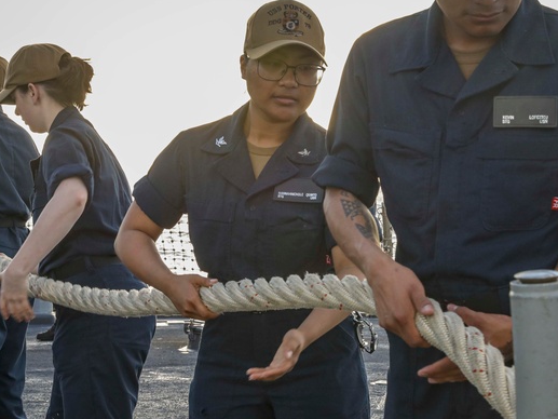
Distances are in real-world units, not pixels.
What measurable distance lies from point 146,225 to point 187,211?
129 millimetres

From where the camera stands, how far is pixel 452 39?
7.30 ft

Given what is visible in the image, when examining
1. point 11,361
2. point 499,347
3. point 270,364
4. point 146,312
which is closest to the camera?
point 499,347

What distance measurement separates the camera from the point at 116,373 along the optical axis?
11.3 ft

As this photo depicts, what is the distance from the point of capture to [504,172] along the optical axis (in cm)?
208

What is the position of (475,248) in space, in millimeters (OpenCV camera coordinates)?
(403, 80, 2082)

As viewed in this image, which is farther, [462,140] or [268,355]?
[268,355]

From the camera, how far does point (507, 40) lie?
84.3 inches

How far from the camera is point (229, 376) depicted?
9.08 ft

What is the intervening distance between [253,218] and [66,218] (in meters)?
0.91

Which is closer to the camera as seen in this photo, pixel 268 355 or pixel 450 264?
pixel 450 264

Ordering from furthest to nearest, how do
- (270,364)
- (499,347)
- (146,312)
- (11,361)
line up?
(11,361)
(146,312)
(270,364)
(499,347)

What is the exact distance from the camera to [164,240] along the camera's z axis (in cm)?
1316

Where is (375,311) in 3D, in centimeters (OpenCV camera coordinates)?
(21, 22, 219)

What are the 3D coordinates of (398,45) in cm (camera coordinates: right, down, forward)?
(27, -36, 229)

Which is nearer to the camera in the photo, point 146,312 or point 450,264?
point 450,264

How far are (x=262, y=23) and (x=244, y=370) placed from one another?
945mm

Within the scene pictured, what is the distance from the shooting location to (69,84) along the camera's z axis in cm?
384

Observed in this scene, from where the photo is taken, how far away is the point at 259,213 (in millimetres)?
2835

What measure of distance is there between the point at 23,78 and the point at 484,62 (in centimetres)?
212

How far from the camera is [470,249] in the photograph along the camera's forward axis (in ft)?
6.84

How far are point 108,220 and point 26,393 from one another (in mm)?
4246

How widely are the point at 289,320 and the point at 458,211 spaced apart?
2.60 ft
